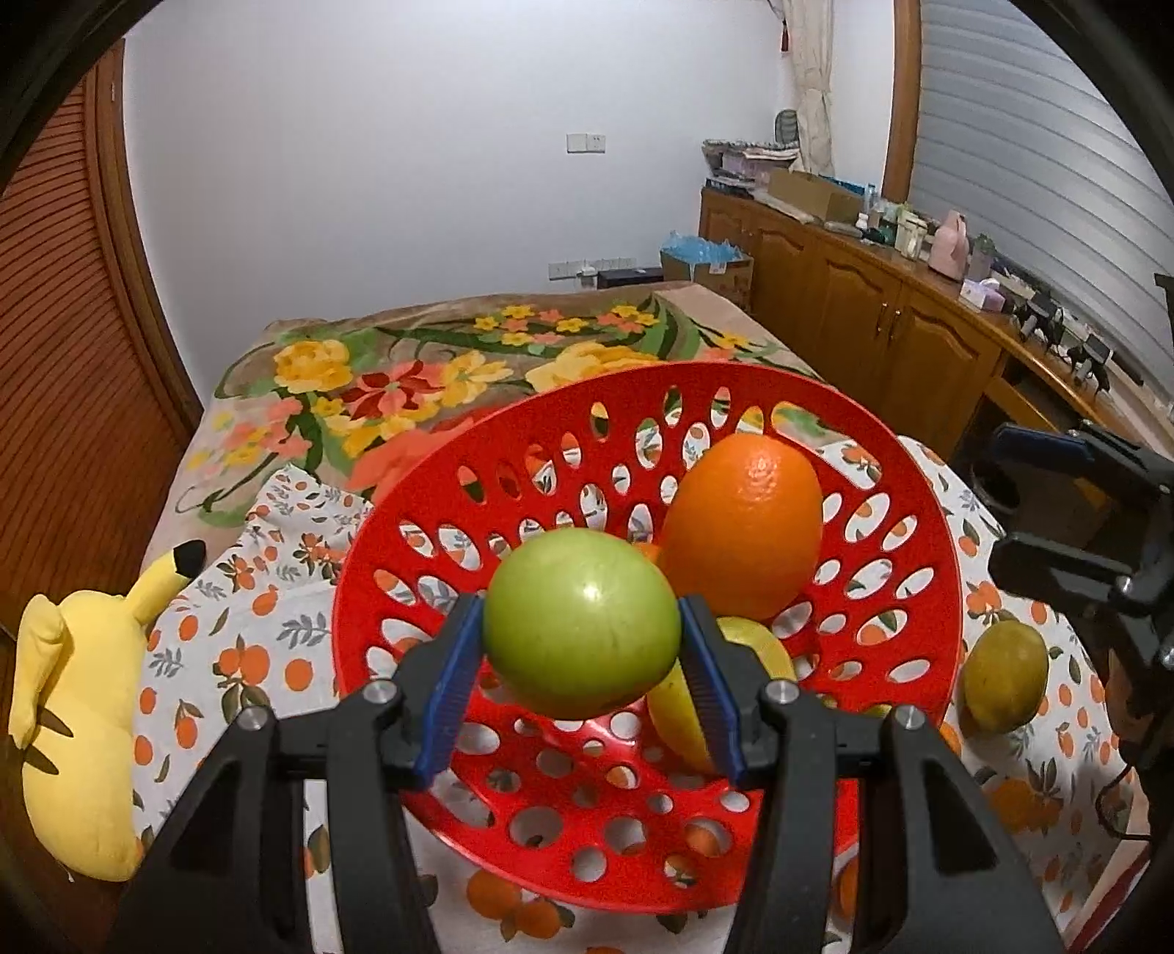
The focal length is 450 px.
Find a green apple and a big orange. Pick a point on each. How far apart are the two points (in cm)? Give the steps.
Green apple: pixel (580, 617), depth ≈ 9.4 cm
Big orange: pixel (739, 538), depth ≈ 17.1 cm
Difference across the image ≈ 6.3 cm
Depth difference = 17.1 − 9.4 = 7.7 cm
Total distance = √(difference across the image² + depth difference²) = √(6.3² + 7.7²) = 9.9 cm
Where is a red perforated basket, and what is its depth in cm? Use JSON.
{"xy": [548, 803], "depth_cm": 12.3}
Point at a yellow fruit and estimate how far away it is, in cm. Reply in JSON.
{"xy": [670, 704], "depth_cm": 15.5}
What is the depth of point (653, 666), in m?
0.10
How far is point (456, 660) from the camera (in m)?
0.09
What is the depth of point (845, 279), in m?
1.22
